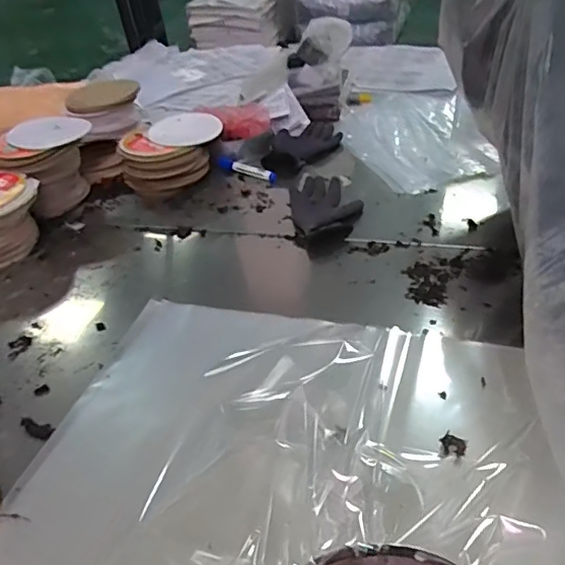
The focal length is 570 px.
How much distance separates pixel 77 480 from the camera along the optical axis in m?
0.571

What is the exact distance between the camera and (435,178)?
1.019 meters

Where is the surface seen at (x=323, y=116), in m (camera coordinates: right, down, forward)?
(0.089, -0.357, 1.260)

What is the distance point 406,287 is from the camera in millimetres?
795

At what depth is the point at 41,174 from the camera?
96.2 centimetres

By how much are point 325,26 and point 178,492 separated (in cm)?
103.5

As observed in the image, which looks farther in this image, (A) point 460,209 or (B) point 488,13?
(A) point 460,209

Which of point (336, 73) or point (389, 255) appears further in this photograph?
point (336, 73)

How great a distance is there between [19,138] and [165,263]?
0.355m

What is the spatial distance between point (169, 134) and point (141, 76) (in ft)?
1.791

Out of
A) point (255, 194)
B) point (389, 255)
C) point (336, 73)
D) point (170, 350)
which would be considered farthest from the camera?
point (336, 73)

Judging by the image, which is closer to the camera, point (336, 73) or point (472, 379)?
point (472, 379)

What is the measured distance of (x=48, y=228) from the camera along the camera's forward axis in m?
0.995

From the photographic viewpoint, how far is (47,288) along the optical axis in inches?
33.82

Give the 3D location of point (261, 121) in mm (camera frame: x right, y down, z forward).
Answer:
(-40, -314, 1151)

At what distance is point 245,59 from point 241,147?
459 mm

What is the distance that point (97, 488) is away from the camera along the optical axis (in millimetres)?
557

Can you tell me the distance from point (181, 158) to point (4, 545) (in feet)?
2.392

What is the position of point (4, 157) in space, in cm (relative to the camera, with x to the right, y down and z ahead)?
(-44.0, -19.5, 94.6)

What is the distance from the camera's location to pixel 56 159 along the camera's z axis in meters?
0.965

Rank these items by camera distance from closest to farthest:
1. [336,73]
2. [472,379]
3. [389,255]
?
[472,379] → [389,255] → [336,73]

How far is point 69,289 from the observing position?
2.822 feet

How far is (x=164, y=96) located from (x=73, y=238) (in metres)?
0.592
